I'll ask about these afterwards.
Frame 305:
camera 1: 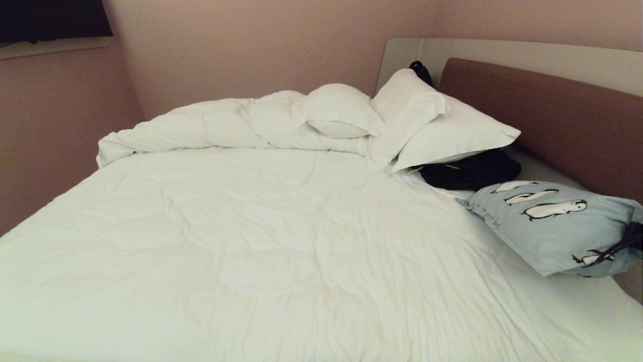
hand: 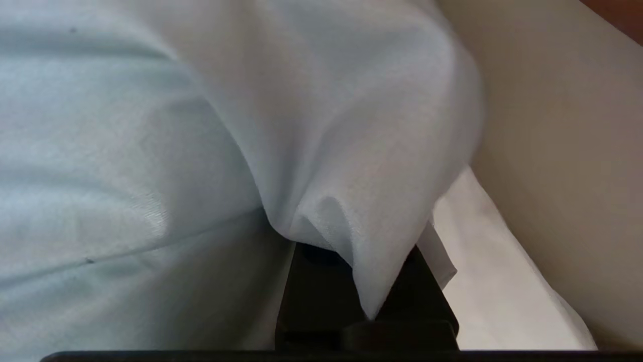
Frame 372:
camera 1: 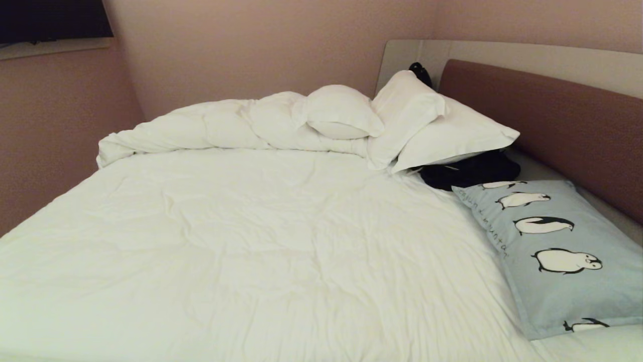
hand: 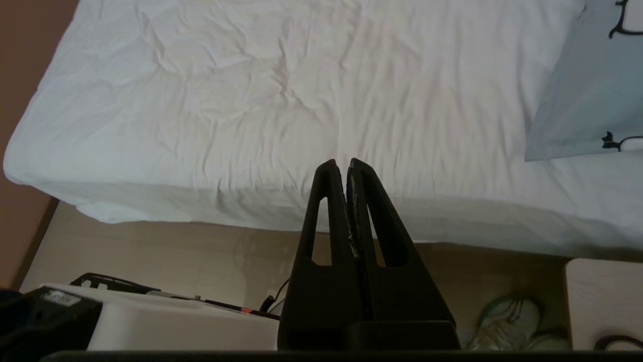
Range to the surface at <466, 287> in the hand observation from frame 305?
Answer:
approx. 31.2 centimetres
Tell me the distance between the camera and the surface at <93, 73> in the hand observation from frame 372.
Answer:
approx. 104.1 centimetres
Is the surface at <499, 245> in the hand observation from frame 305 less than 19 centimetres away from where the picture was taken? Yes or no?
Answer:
no
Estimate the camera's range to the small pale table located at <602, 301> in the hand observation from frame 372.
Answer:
approx. 41.5 centimetres
